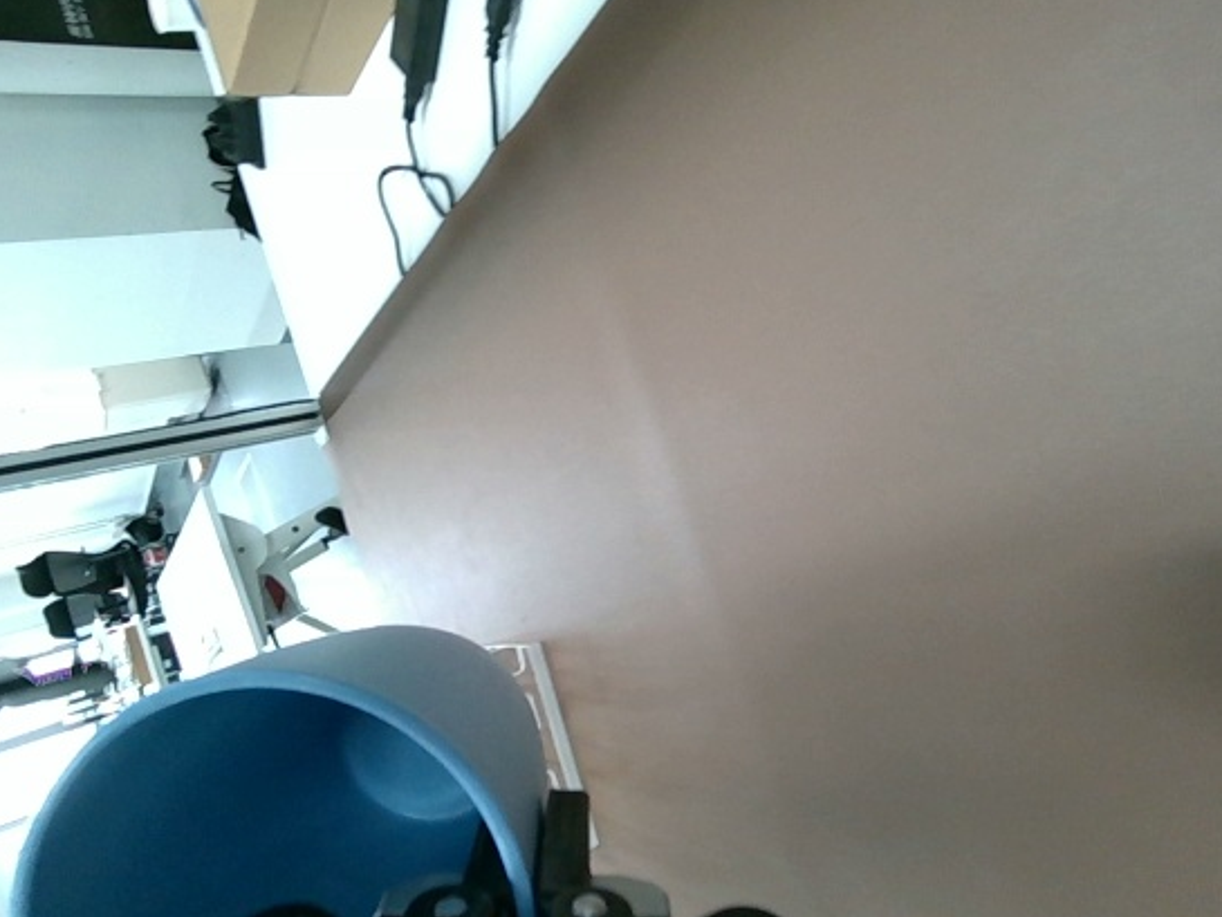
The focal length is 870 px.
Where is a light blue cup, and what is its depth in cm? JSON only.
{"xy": [330, 772], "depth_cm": 20.7}
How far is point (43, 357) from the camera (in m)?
2.848
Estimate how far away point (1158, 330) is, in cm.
37.0
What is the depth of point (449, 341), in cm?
90.6
